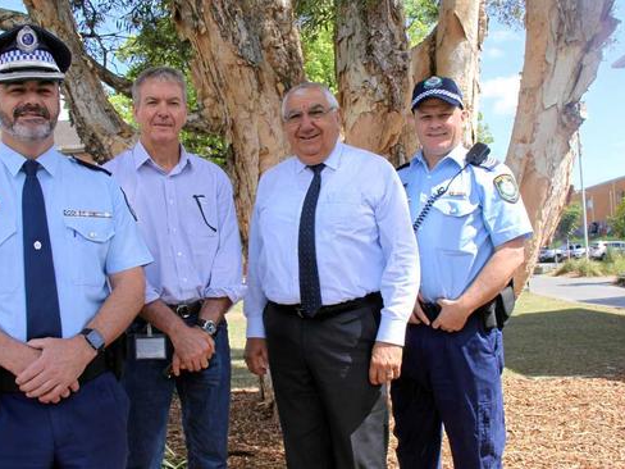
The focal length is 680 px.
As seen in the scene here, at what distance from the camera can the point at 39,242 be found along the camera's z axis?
228 cm

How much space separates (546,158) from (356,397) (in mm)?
2919

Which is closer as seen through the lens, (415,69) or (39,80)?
(39,80)

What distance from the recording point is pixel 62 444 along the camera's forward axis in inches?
86.0

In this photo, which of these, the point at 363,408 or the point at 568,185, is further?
the point at 568,185

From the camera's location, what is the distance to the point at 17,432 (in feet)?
7.00

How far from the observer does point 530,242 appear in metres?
5.08

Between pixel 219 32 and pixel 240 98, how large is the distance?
18.3 inches

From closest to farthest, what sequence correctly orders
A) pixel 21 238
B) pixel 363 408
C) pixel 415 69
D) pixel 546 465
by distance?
pixel 21 238 < pixel 363 408 < pixel 546 465 < pixel 415 69

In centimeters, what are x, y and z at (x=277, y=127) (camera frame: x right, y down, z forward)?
(-25, -75, 477)

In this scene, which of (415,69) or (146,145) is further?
(415,69)

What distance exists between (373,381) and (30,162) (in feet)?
5.25

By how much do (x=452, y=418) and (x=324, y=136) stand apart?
1.38 metres

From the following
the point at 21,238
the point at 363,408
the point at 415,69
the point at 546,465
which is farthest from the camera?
the point at 415,69

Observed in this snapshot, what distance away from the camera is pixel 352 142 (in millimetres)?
4961

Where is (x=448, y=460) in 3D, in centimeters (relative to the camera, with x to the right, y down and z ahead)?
(91, 152, 463)

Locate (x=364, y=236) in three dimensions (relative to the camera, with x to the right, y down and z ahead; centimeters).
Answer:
(22, 1, 296)

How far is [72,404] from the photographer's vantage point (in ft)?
7.30

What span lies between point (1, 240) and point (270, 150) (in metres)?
2.76

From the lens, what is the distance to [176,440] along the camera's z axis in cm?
535

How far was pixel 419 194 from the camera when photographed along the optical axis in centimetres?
328

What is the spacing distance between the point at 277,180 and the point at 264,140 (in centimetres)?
167

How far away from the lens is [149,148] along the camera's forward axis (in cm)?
316
